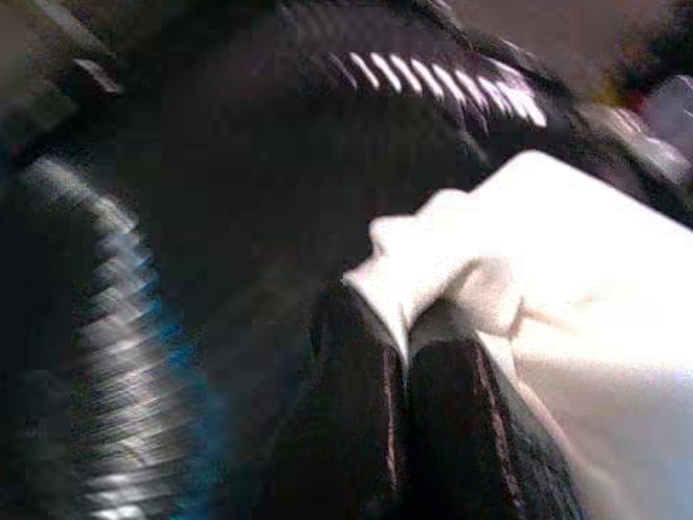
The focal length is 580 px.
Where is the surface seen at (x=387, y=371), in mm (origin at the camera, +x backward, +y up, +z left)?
(-69, -13, -5)

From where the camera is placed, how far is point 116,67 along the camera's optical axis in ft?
1.17

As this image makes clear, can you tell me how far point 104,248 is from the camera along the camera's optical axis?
341mm

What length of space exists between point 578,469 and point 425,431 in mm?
27

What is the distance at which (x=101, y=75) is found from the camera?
1.170 feet

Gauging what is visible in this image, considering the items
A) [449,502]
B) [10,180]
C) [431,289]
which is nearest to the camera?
[449,502]

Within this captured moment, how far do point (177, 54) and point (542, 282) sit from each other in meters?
0.33

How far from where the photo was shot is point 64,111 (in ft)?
1.15

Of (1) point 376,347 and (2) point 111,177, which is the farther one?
(2) point 111,177

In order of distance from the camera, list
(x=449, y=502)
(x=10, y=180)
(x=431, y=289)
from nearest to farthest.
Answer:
(x=449, y=502), (x=431, y=289), (x=10, y=180)

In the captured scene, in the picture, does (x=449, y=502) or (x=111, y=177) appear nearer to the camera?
(x=449, y=502)

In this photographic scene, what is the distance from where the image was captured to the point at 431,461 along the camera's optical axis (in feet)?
0.21

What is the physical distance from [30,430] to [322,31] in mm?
298

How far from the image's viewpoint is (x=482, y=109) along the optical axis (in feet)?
1.17

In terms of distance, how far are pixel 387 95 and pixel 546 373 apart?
0.29 meters

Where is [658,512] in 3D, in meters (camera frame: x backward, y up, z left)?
(-0.074, -0.033, -0.040)

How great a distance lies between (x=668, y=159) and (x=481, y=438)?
95.9 centimetres

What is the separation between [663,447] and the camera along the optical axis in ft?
0.25

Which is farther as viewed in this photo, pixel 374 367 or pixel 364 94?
pixel 364 94

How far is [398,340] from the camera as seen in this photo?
3.11 inches

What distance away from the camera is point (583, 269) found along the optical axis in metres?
0.10

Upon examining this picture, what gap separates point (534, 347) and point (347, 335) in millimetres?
38

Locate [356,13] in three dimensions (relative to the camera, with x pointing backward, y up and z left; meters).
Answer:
(-0.372, 0.161, -0.006)
